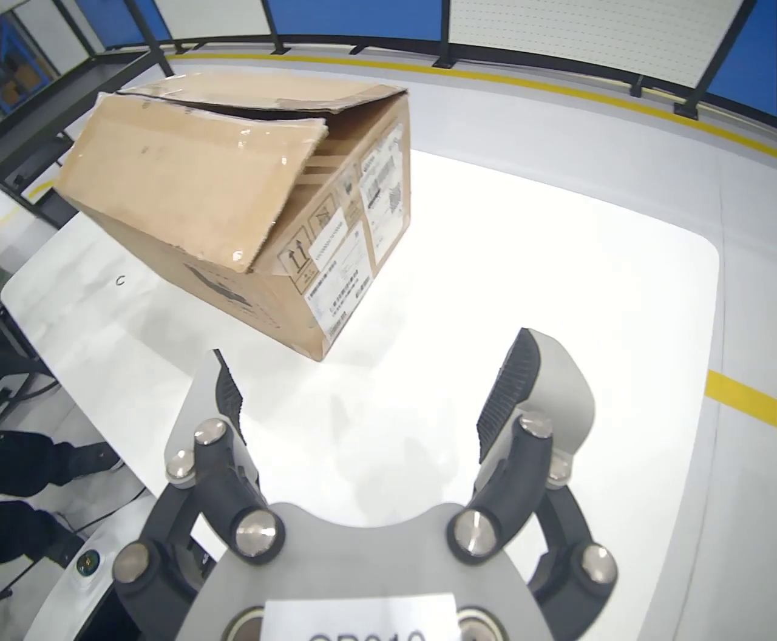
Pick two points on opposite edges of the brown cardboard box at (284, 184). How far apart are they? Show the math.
Real size ≈ 33.3 cm
Opposite edges: (121, 95), (394, 245)
Size in pixels = sqrt((394 - 121)^2 + (245 - 95)^2) = 311 px
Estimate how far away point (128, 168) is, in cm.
25.2
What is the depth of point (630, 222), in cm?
36.2
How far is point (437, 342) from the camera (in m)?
0.328
